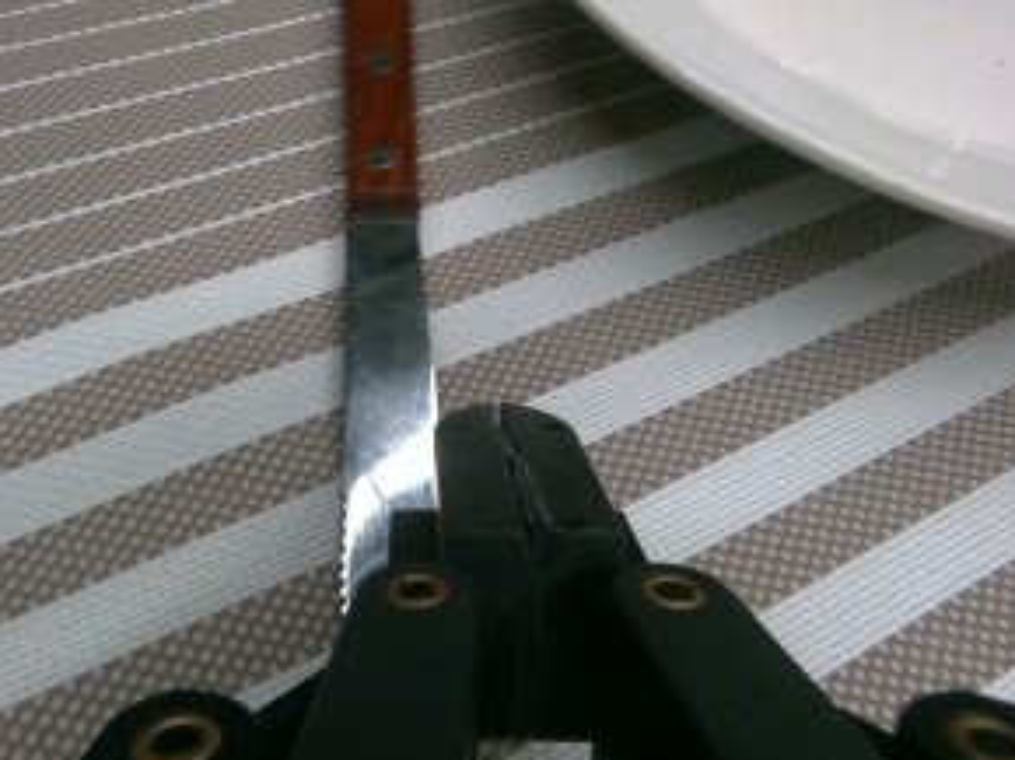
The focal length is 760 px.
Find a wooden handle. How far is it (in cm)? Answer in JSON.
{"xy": [383, 82], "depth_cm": 15.4}
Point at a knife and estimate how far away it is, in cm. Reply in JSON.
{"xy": [386, 341], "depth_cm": 11.8}
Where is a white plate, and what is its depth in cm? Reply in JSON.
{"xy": [978, 103], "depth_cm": 15.6}
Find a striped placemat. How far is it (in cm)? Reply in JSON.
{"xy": [859, 387], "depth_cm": 12.9}
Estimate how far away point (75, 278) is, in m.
0.13
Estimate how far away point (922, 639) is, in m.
0.11
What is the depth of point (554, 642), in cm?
7.7
